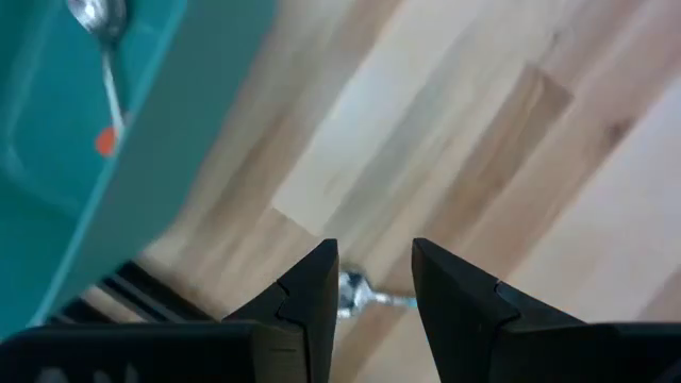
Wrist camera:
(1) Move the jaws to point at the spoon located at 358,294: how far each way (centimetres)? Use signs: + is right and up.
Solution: 0.0, -9.9
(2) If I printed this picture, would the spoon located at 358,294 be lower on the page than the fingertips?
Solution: yes
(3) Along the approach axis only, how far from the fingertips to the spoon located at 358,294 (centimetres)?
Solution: 11.6
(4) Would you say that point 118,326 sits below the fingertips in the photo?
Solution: yes
